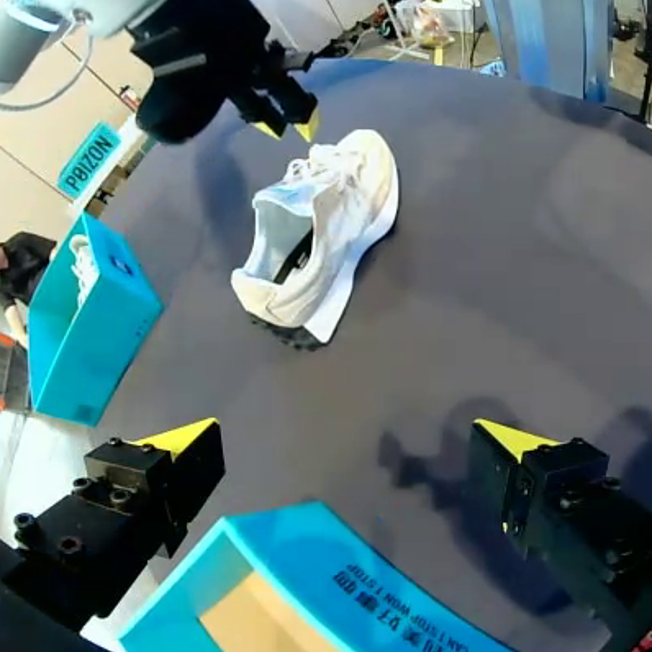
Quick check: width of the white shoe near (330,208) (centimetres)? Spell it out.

thirteen centimetres

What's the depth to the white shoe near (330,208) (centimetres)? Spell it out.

thirty-three centimetres

